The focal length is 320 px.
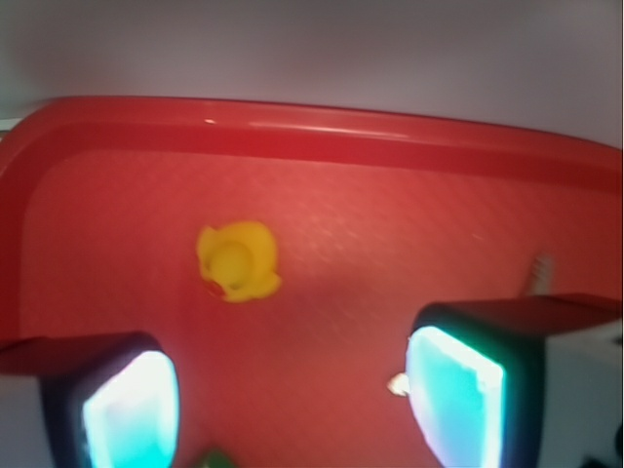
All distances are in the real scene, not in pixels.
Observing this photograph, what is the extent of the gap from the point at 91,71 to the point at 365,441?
0.179 metres

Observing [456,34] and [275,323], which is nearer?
[456,34]

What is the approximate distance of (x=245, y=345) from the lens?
5.10 inches

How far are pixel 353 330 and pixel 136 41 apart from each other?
128 millimetres

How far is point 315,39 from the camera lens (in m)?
0.090

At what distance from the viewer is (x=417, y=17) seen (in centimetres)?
7.9

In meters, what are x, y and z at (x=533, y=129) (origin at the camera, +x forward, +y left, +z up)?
(0.130, -0.102, 0.047)

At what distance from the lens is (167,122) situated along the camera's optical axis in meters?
0.117

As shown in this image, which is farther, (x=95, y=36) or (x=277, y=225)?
(x=277, y=225)

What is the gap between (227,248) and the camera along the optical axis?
0.373 feet

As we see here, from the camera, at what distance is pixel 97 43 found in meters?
0.092

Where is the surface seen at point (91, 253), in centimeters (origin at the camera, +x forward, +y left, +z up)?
(12.5, 8.2, -0.6)

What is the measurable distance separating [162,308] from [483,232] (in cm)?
14.0

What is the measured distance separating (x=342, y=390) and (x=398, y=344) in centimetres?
3.0

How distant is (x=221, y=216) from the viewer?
5.08 inches

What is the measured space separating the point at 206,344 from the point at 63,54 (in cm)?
11.5

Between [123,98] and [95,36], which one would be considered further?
[123,98]

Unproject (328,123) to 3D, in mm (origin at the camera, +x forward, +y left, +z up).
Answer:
(121, -12, 44)

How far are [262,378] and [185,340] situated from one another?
1.37 inches

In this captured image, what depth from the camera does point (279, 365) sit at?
13.1 centimetres

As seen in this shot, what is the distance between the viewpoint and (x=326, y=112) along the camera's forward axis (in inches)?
4.77
